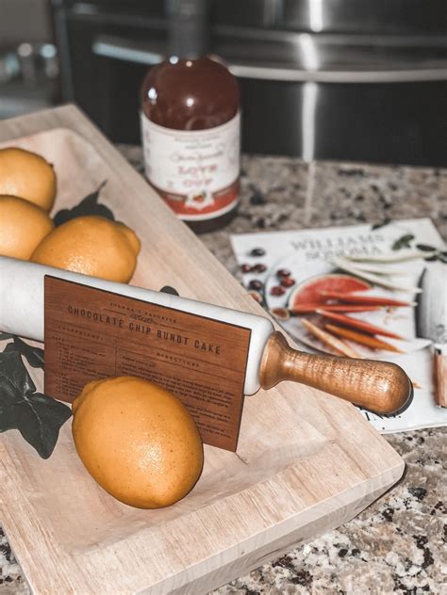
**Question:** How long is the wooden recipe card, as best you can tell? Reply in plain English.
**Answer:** 144mm or so.

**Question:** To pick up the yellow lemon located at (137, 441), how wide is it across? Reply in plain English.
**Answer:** Close to 75mm.

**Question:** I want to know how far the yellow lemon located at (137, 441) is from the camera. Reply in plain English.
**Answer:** Around 782mm.

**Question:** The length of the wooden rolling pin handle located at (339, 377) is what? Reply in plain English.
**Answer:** Best guess, 101mm.

